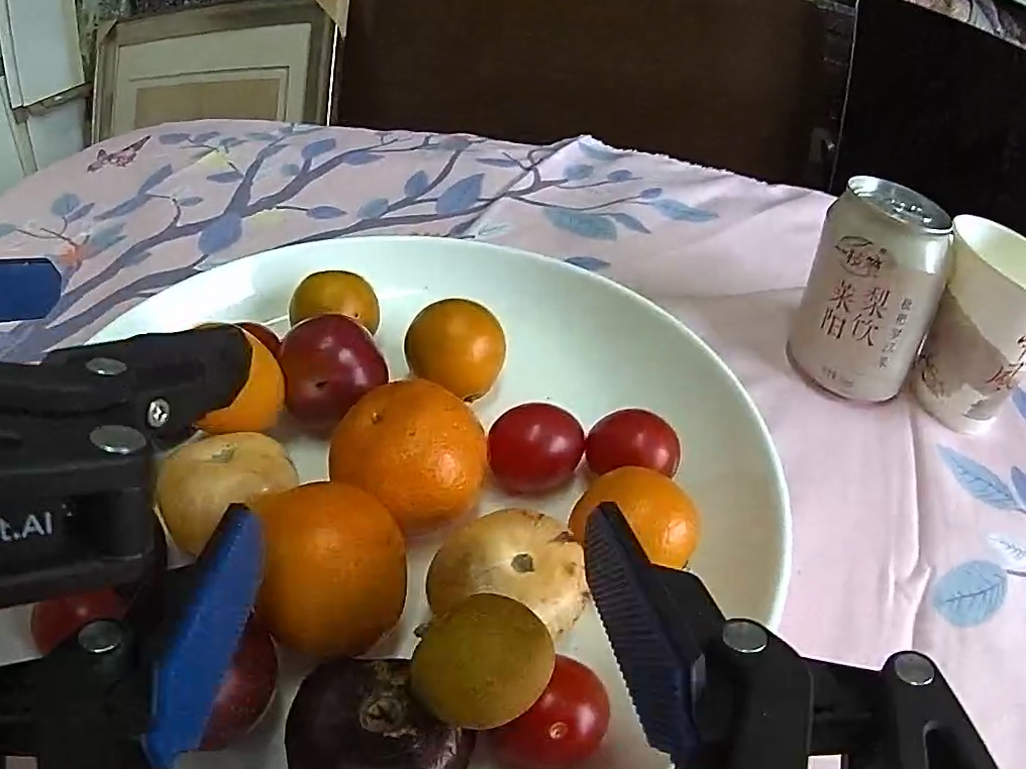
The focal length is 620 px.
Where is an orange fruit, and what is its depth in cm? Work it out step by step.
Location: (408, 444)
Endpoints: (351, 407), (477, 496)
Apparent size = √((477 - 351)² + (496 - 407)²) = 154 px
Physical size ≈ 4.4 cm
Distance from the camera = focal length · physical size / apparent size = 620 · 4.4 / 154 = 17.7 cm
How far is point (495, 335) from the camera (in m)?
0.223
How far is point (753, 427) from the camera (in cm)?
18.1
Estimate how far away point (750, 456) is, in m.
0.175
